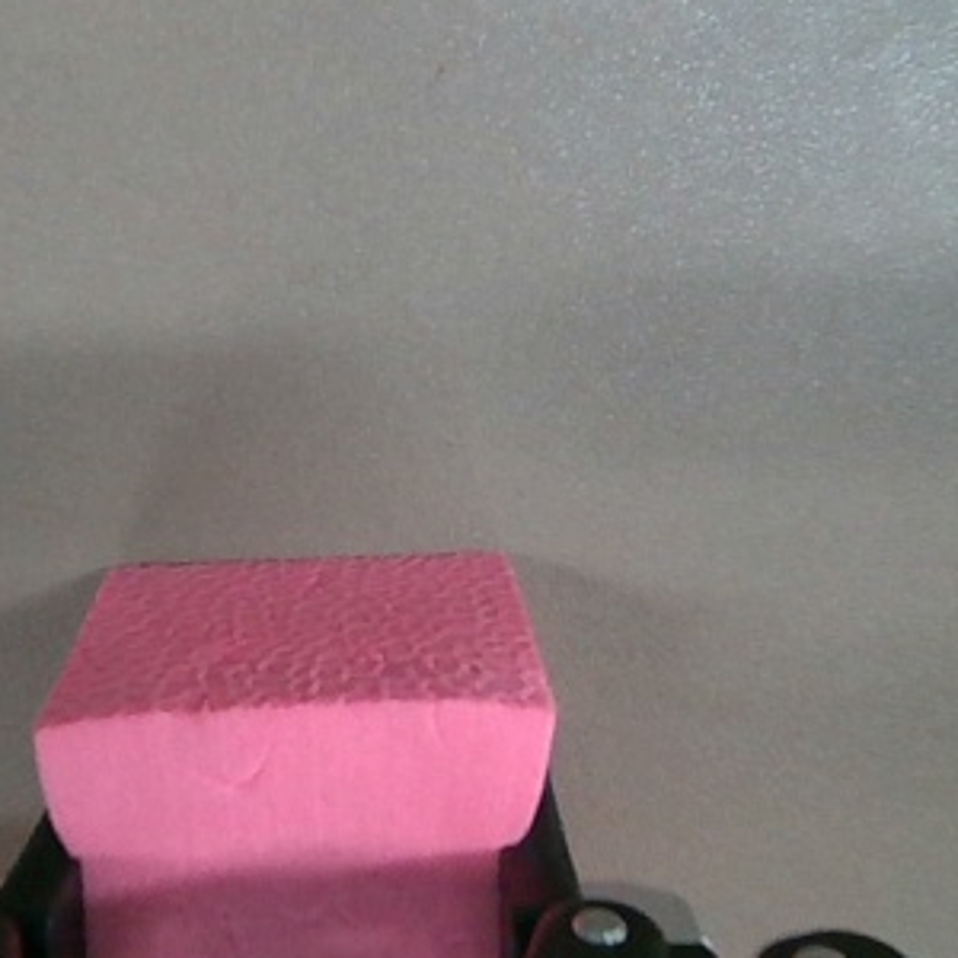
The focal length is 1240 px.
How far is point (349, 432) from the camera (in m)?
0.185
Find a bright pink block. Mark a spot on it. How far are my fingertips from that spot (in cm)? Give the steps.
Where the fingertips would meet: pixel (306, 822), depth ≈ 16.4 cm
Bright pink block: pixel (298, 752), depth ≈ 13.0 cm
Ahead = object depth - fingertip depth = 13.0 - 16.4 = -3.4 cm
Right of the fingertips ≈ 0.1 cm
Down from the fingertips ≈ -2.0 cm
Straight-line distance = √(ahead² + right² + down²) = √((-3.4)² + 0.1² + (-2.0)²) = 3.9 cm
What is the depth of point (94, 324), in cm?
18.3
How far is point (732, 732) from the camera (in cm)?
19.1
